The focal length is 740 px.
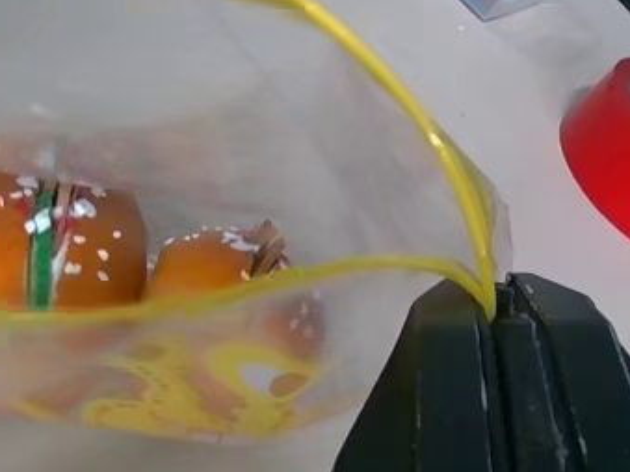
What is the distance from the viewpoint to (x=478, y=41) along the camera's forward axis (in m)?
0.412

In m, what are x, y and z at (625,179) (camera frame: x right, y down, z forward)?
(0.157, -0.029, 0.353)

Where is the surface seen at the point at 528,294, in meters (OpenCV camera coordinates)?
(0.024, 0.007, 0.081)

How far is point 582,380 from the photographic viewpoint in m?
0.067

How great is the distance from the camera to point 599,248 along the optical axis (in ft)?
1.139

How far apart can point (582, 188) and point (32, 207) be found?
0.293m

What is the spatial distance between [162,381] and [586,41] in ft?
1.393

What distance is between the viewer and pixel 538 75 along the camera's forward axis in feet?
1.386

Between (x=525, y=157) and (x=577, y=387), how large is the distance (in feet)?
1.036

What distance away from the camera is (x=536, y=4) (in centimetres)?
47.4

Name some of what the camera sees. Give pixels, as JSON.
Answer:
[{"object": "clear plastic bag", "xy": [108, 112]}]

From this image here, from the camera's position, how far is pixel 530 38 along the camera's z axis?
446 millimetres

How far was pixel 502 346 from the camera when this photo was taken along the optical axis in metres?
0.073

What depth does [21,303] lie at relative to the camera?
147mm
